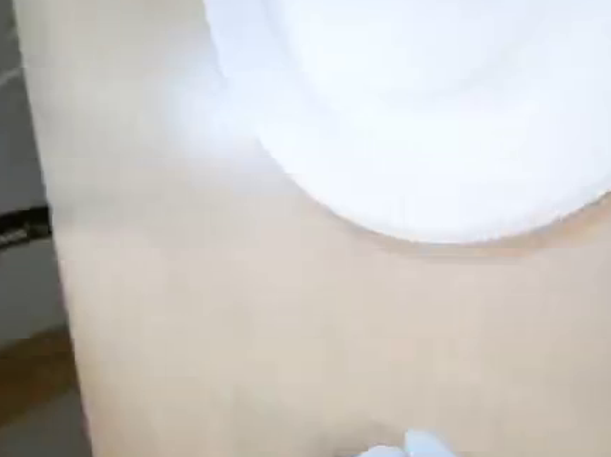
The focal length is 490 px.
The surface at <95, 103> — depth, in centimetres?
Roughly 26.5 centimetres from the viewpoint.
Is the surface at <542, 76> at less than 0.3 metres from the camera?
Yes.
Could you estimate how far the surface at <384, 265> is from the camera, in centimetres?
17.7 centimetres or so.
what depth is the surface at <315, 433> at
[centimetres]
I'd estimate 22.4 centimetres.
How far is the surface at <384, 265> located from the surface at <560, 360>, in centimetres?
The distance is about 6.1 centimetres.
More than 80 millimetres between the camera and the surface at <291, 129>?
Yes.
